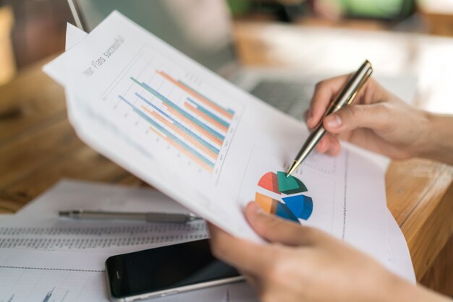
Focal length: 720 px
Operator: Find the real distance, not the image one, between the silver pen on table at pixel x=130, y=216 and the gold pen at pixel x=334, y=108. Report lengths in centimetres. Leave out the unit.
Robot: 21.3
Operator: What's the span of the silver pen on table at pixel x=130, y=216 along its longest direction? Report lengths in centimetres. Leave out the unit.
Robot: 12.9
Operator: Please identify which of the phone screen and the gold pen at pixel x=334, y=108 is nearest the camera.
Robot: phone screen
Operator: Range to the silver pen on table at pixel x=130, y=216? Report lengths in centimetres. Leave out the unit.
Robot: 65.4
